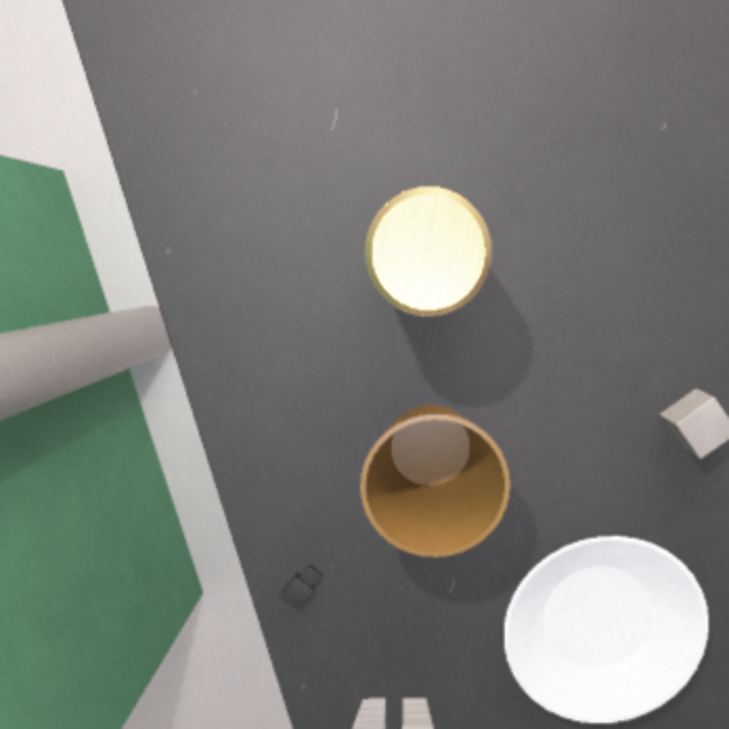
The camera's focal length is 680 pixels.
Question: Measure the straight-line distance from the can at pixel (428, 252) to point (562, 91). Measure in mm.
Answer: 186 millimeters

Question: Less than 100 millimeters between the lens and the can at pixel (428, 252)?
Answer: No

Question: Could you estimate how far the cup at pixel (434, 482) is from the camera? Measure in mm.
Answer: 492 millimeters

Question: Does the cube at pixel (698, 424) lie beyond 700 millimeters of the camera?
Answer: No

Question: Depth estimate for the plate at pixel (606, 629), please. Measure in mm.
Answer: 502 millimeters

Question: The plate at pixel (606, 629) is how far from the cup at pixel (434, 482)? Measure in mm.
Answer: 179 millimeters

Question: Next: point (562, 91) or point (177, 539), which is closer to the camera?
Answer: Point (562, 91)

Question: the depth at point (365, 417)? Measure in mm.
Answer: 491 millimeters

